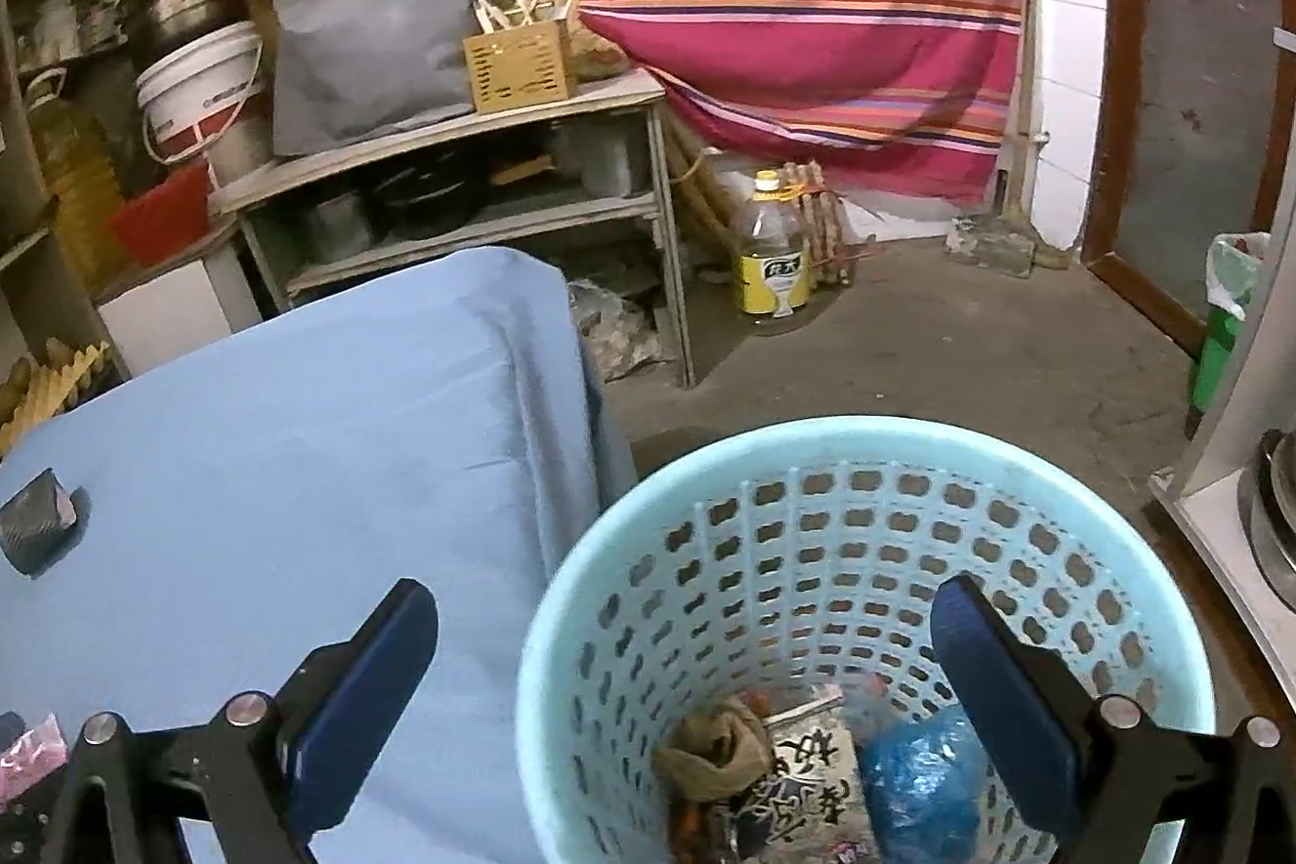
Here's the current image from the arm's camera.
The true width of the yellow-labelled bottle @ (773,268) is 13 centimeters.
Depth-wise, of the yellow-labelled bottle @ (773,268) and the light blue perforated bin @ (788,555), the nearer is the light blue perforated bin.
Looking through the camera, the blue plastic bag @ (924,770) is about 24 centimeters away.
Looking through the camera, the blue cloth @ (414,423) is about 33 centimeters away.
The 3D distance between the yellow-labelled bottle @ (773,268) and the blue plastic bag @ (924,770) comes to 104 centimeters.
